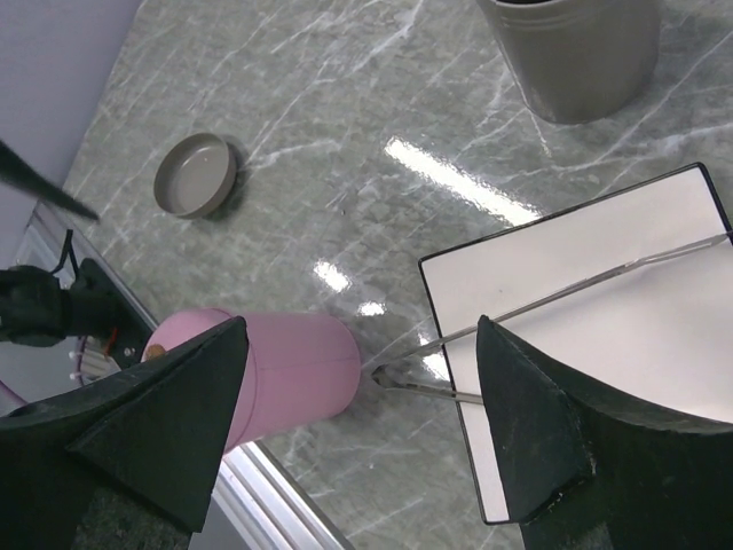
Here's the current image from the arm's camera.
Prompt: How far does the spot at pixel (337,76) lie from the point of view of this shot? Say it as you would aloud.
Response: Forty-eight centimetres

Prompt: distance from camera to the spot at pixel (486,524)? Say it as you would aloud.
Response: Thirty-six centimetres

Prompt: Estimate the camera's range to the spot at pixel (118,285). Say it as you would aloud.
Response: Sixty-two centimetres

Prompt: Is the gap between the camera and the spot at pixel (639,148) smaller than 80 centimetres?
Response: Yep

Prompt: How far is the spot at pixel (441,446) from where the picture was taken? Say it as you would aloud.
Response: Thirty-nine centimetres

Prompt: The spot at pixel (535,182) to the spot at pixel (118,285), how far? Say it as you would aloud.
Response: Fifty-six centimetres

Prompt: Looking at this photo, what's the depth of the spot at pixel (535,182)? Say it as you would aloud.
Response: Thirty-seven centimetres

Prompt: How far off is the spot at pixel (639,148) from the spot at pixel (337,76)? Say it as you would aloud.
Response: Thirty centimetres

